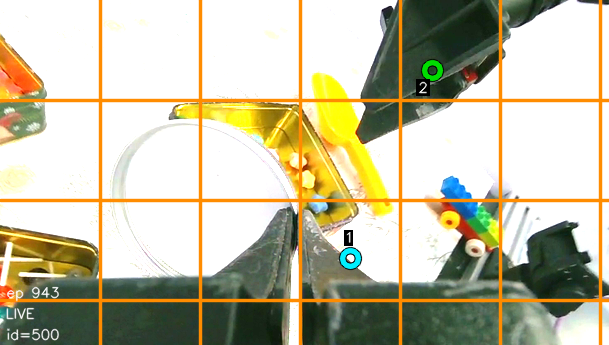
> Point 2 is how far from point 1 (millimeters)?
285
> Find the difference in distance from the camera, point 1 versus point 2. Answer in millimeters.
235
